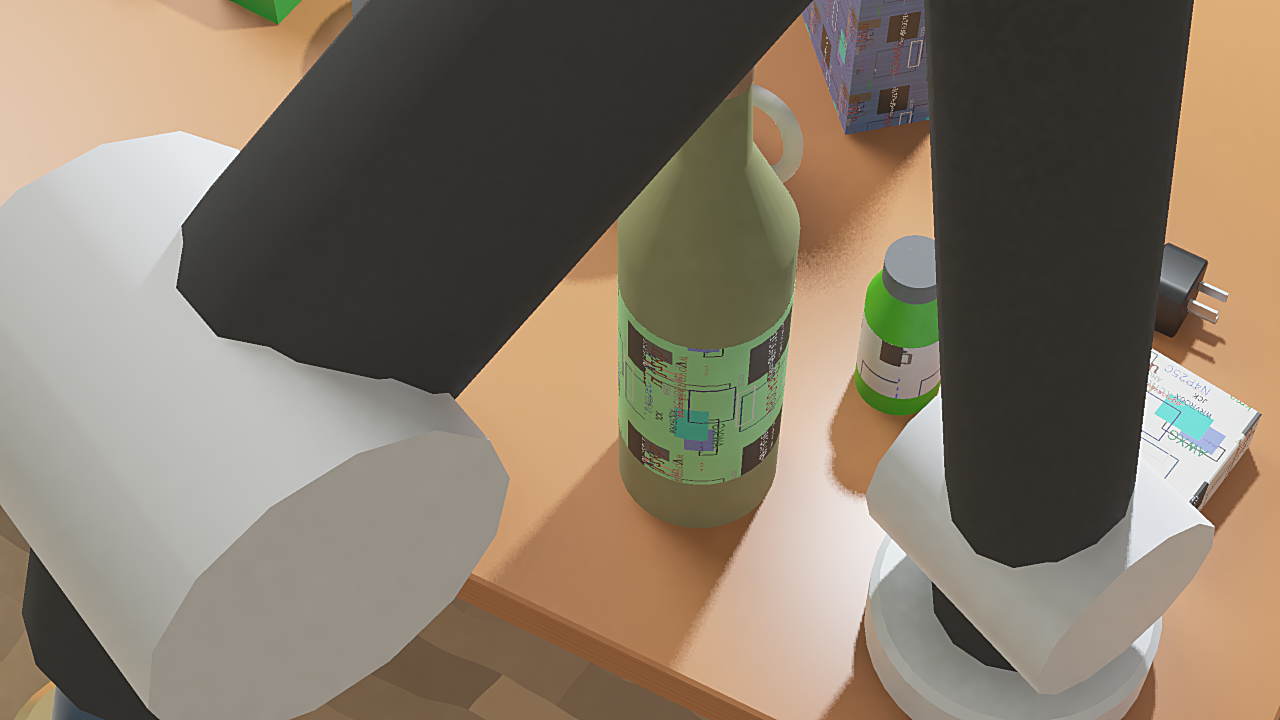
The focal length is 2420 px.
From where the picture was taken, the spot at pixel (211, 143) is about 59cm away.
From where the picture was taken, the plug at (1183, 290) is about 117cm away.
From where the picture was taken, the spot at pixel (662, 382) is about 104cm away.
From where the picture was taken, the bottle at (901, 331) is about 112cm away.
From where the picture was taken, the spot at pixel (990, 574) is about 98cm away.
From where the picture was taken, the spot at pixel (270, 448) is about 52cm away.
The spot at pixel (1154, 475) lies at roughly 100cm from the camera.
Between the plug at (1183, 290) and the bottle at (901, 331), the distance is 15cm.
